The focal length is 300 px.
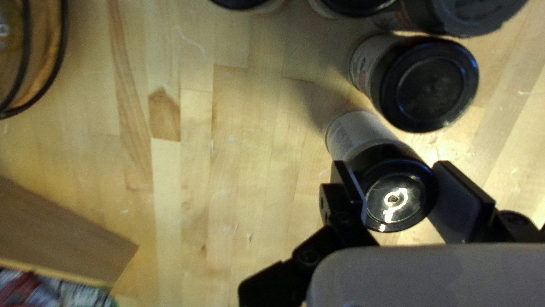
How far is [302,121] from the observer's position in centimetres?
26.0

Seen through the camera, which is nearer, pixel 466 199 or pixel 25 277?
pixel 466 199

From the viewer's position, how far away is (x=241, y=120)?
0.263 metres

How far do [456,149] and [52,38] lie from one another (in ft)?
1.113

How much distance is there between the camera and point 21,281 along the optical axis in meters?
0.280

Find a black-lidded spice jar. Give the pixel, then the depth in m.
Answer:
[396,196], 0.153 m

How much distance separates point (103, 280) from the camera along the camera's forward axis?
28.3cm

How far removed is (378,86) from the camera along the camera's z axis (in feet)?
0.473

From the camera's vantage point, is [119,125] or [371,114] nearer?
[371,114]

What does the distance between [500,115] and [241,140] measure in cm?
22.0

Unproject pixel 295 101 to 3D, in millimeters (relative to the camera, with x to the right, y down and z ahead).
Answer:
(21, -49, 253)

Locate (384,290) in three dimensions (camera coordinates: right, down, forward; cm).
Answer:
(2.7, 3.1, 7.0)

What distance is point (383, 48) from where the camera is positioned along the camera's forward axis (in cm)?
15.5

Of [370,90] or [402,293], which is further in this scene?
[370,90]

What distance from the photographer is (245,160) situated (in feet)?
0.917

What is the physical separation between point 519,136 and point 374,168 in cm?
19.0

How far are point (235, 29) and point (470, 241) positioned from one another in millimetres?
206

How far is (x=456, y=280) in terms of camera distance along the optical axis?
71 millimetres
